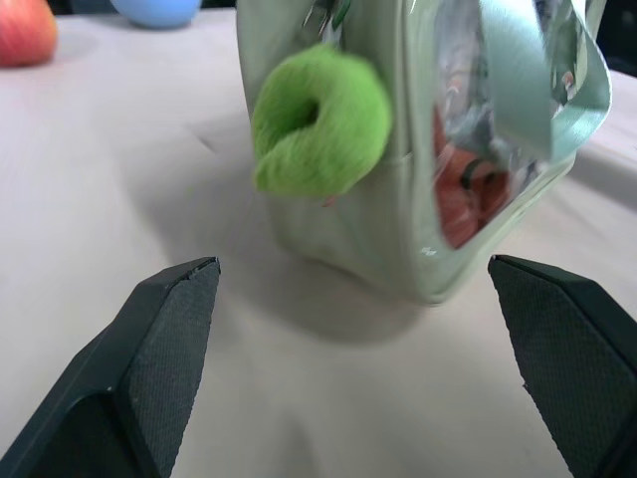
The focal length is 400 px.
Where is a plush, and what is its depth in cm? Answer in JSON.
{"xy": [321, 117], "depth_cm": 11.5}
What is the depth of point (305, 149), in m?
0.117
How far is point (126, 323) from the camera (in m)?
0.066
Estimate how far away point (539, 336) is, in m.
0.082
